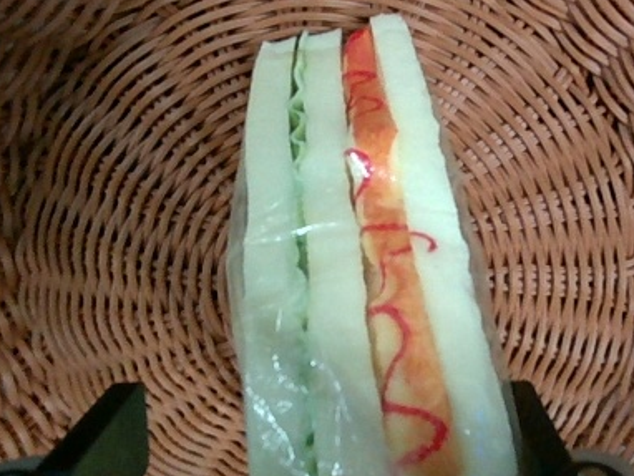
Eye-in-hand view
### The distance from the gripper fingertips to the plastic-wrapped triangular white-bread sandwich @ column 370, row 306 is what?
4 cm in a straight line.

